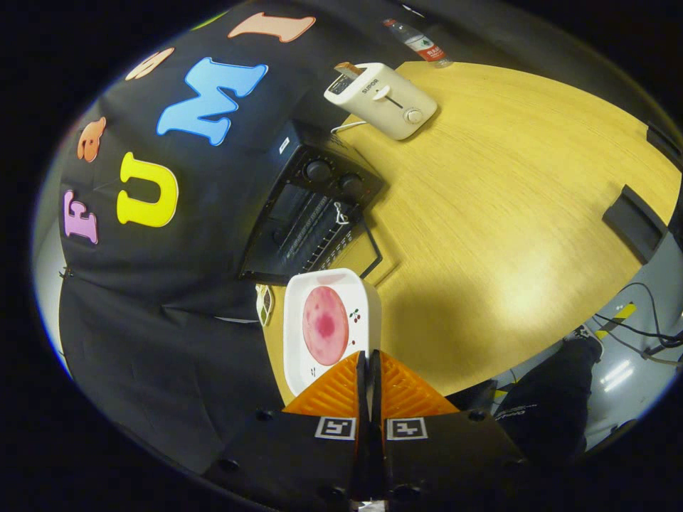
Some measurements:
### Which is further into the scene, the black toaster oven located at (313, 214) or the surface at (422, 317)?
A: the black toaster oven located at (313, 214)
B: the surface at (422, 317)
A

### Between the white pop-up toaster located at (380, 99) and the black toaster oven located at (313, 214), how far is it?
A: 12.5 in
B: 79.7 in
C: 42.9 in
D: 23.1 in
A

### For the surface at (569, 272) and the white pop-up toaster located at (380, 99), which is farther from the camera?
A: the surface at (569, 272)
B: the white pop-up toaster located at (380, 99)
B

